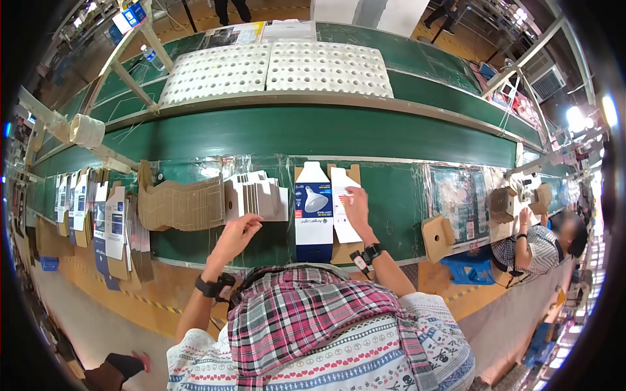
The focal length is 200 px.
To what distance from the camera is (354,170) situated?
71.6 cm

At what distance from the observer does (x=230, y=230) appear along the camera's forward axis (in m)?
0.384

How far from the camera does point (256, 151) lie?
0.708m

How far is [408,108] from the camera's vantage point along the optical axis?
28.20 inches

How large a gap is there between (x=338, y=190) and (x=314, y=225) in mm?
143

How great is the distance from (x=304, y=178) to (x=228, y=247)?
35.4 cm

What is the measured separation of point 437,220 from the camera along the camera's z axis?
26.35 inches

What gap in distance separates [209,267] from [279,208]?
34.9 cm

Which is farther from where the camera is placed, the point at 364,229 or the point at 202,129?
the point at 202,129

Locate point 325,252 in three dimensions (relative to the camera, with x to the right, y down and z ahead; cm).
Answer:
(5.1, 21.3, 63.3)

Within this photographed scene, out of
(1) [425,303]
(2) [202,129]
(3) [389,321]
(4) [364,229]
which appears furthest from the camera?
(2) [202,129]

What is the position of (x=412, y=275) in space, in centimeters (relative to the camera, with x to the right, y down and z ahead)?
(81.5, 70.1, 133.9)

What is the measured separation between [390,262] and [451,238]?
1.513 feet

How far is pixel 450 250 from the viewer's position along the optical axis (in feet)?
2.107

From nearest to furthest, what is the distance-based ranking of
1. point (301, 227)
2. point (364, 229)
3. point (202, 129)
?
point (364, 229) < point (301, 227) < point (202, 129)

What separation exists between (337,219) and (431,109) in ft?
2.151

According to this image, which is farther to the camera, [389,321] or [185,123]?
[185,123]

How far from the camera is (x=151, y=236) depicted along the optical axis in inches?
23.51

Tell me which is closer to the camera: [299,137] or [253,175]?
[253,175]

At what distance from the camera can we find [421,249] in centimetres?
67.3

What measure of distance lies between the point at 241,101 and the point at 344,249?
0.663 metres

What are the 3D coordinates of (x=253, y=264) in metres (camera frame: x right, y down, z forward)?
(-0.194, 0.264, 0.634)

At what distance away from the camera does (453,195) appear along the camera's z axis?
731 mm
